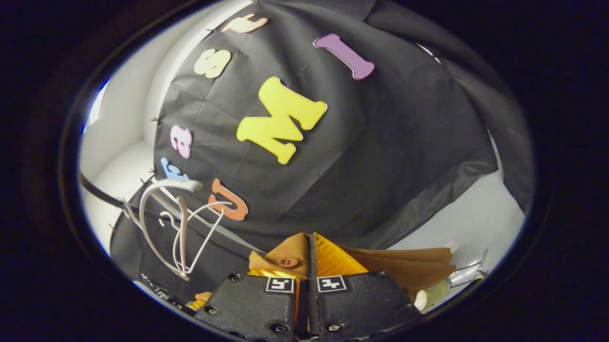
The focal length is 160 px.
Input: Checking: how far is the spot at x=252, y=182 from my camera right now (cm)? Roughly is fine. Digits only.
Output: 76
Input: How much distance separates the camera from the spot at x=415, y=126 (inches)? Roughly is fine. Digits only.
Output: 21
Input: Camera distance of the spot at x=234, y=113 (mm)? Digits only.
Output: 626
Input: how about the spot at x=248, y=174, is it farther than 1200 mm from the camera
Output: no
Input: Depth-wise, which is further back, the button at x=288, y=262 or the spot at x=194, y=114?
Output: spot at x=194, y=114
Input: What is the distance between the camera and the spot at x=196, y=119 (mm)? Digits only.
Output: 672
